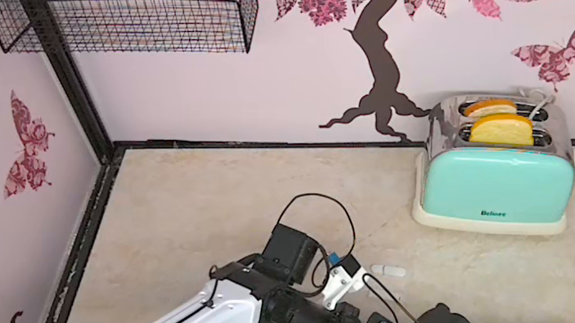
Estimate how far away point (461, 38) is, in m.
1.092
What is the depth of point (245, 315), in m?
0.615
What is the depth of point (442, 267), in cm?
105.2
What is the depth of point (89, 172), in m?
1.233
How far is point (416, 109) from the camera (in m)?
1.219
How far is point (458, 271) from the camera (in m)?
1.045
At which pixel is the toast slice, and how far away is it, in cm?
(503, 129), 98.2 cm
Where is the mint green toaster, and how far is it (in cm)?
(492, 163), 97.2 cm
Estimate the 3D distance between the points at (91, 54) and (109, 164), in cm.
24.6
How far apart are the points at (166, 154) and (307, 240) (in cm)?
59.9
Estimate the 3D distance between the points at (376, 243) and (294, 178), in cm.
22.9
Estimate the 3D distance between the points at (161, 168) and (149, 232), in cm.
17.3
